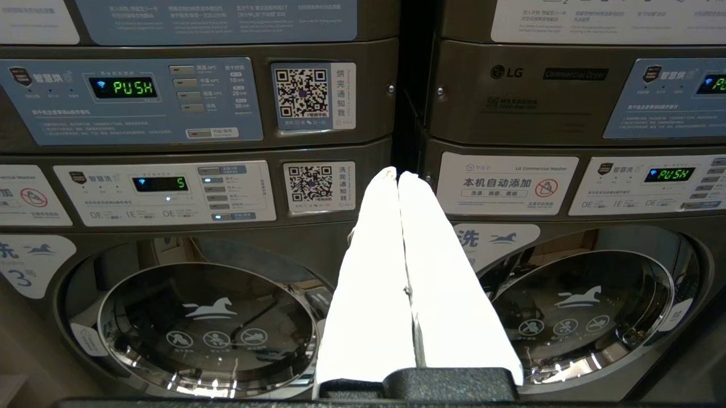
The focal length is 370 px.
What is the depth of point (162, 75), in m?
0.43
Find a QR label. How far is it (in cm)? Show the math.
Location: (319, 182)
Edges: (287, 188), (354, 185)
Apparent size = sqrt((354 - 287)**2 + (188 - 185)**2) = 67 px
Actual size ~ 9.9 cm
Depth = focal length * actual size / apparent size = 370 * 9.9 / 67 = 54.7 cm
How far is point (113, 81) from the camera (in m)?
0.43
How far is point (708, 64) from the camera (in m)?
0.45
